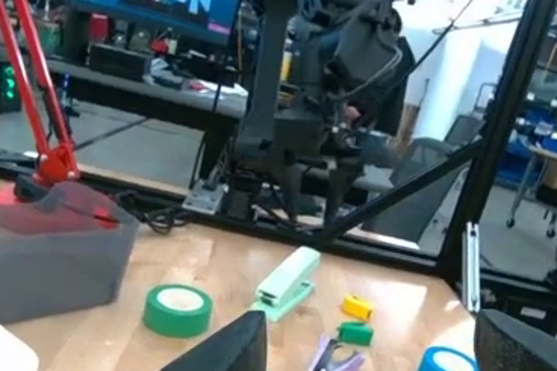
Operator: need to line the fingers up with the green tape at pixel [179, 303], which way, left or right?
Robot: left
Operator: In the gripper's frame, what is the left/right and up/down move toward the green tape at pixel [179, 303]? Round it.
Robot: left 15 centimetres / down 16 centimetres
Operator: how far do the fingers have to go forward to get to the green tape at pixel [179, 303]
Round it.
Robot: 32 centimetres
